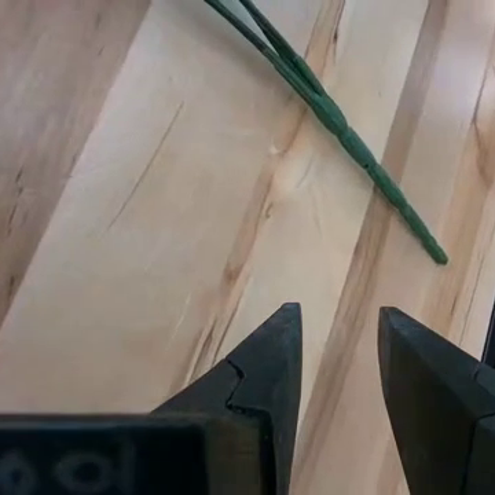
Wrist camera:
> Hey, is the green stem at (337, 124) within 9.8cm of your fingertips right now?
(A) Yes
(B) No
(A)
